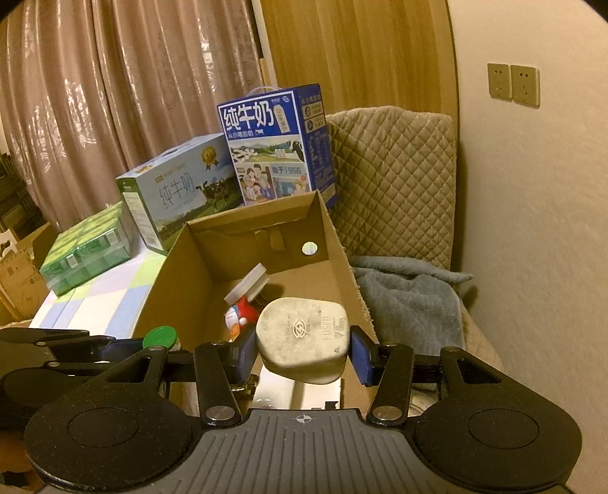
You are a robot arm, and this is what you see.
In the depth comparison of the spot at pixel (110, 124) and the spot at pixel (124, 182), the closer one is the spot at pixel (124, 182).
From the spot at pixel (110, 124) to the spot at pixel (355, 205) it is 56.7 inches.
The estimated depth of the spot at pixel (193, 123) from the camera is 51.1 inches.
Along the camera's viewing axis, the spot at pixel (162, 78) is 45.4 inches out.
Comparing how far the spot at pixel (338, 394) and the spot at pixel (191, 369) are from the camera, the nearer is the spot at pixel (191, 369).
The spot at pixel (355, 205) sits 28.0 inches from the camera.
